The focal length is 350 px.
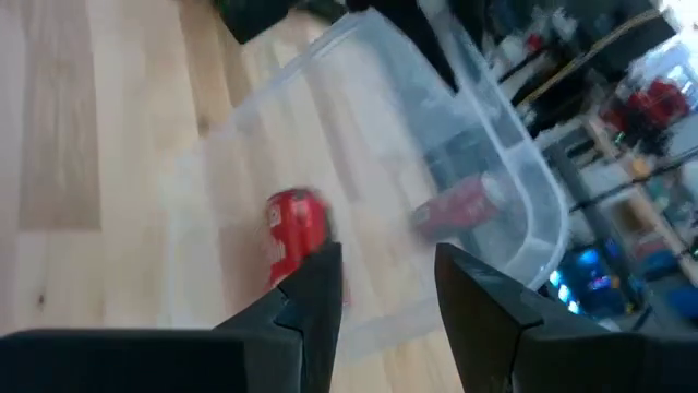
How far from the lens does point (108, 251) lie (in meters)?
0.265

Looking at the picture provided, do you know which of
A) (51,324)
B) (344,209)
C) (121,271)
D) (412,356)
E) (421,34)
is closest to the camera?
(421,34)

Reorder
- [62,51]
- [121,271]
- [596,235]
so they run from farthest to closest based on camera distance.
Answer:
[596,235] → [62,51] → [121,271]

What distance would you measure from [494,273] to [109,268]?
11.06 inches

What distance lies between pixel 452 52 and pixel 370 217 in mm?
310

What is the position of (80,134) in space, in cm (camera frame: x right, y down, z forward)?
(-22.8, -5.5, 29.1)

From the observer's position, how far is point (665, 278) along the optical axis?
2.725 m

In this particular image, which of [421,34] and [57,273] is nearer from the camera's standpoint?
[421,34]

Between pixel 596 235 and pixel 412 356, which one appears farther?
pixel 596 235

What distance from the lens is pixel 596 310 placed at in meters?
2.285

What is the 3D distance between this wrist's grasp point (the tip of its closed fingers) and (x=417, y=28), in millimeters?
124

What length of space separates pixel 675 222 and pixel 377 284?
2919 millimetres

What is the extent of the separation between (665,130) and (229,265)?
3294mm

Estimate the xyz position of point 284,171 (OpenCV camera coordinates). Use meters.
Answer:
(-0.082, -0.033, 0.417)

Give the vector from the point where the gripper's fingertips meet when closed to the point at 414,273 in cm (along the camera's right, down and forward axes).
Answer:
(7.2, 8.1, 37.0)

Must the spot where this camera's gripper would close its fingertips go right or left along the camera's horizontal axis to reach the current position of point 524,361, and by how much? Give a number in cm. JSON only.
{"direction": "right", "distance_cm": 1.8}

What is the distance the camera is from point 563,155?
2678mm

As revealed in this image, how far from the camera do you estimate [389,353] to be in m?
0.389

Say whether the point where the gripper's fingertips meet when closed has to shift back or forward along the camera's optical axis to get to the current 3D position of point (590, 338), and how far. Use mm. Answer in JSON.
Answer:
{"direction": "back", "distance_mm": 64}

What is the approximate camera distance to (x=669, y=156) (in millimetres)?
2507

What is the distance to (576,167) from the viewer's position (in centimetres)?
275.8

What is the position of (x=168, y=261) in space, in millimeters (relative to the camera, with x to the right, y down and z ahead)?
(-153, 50, 289)

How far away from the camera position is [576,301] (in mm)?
2367

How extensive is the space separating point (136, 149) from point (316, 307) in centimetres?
31.9

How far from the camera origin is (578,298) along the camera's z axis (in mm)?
2358

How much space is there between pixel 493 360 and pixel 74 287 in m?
0.282

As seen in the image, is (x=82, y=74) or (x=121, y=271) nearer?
(x=121, y=271)
